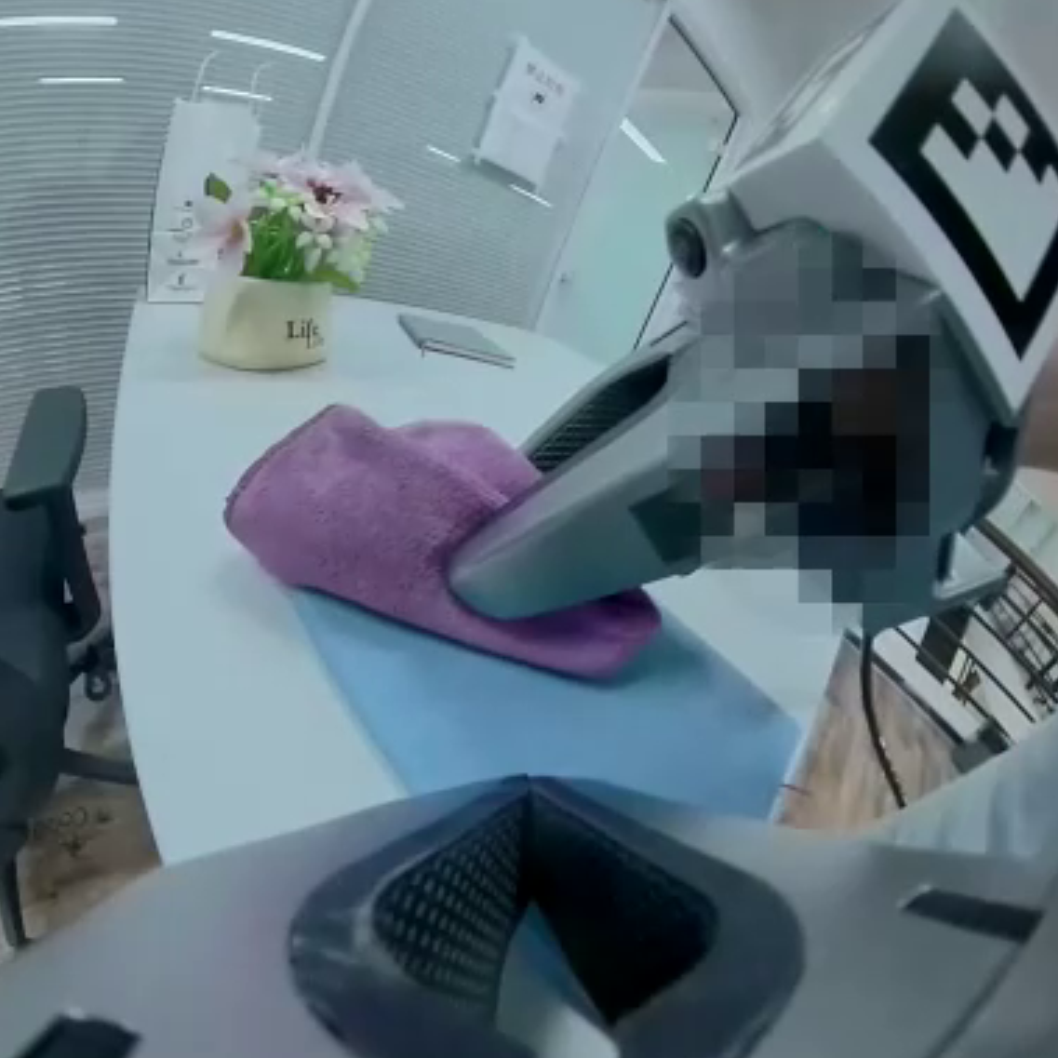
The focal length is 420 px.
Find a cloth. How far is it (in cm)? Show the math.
Pixel: (395, 517)
Edges: (419, 632), (489, 432)
Apparent span = √((489 − 419)² + (632 − 432)²) = 212 px
Physical span ≈ 7.1 cm
Depth = focal length × physical span ÷ apparent span = 420 × 7.1 ÷ 212 = 14.1 cm
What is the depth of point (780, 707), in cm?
18.4
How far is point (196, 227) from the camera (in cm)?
20.9
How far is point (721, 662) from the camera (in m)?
0.195
